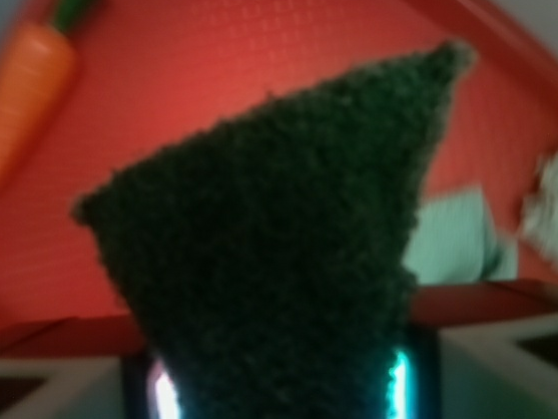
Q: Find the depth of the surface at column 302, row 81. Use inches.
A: around 6.6 in
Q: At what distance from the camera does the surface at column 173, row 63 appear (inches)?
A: around 6.6 in
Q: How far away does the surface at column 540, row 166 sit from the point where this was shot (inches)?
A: around 6.9 in
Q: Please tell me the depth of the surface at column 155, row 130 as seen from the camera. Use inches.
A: around 6.7 in
